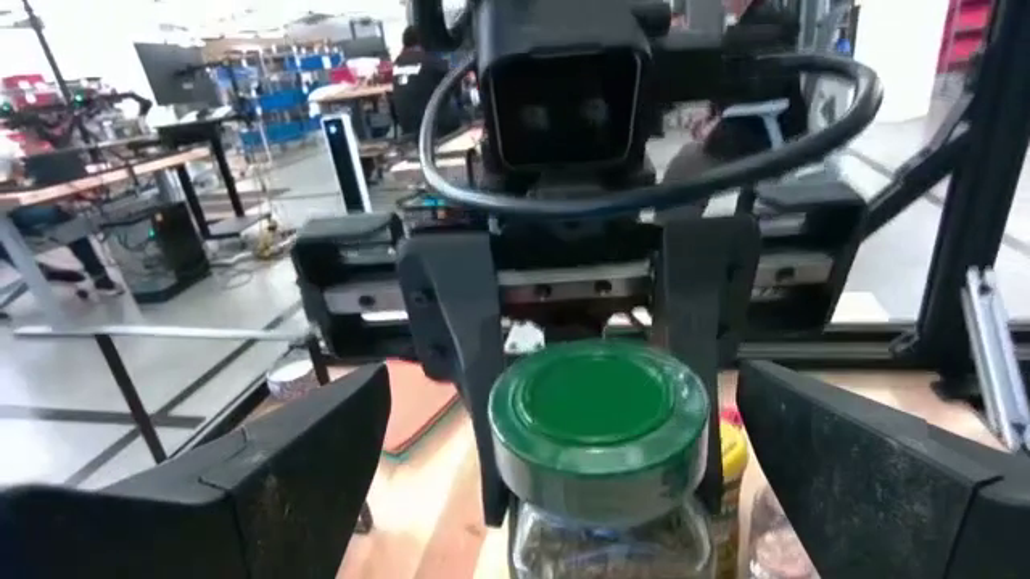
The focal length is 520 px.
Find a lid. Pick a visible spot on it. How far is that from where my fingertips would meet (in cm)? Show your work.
Where the fingertips would meet: at (567, 384), depth ~ 11.0 cm
Lid: at (599, 402), depth ~ 10.4 cm
Forward = object depth - fingertip depth = 10.4 - 11.0 = -0.6 cm
Right of the fingertips ~ 0.6 cm
Down from the fingertips ~ 0.3 cm
Straight-line distance = sqrt(forward**2 + right**2 + down**2) = sqrt((-0.6)**2 + 0.6**2 + 0.3**2) = 0.9 cm
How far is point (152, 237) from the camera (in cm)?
331.8
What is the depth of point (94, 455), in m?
1.95
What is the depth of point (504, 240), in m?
0.17
